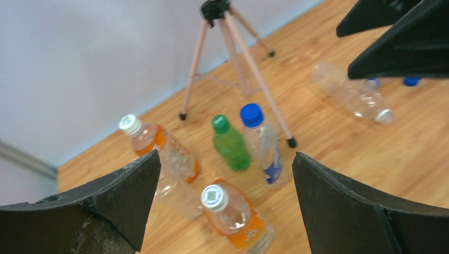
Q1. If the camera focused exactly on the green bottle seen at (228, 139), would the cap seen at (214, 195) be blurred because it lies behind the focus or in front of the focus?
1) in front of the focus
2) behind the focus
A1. 1

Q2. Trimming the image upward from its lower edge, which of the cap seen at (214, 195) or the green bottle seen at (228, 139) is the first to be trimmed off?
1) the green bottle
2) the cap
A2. 2

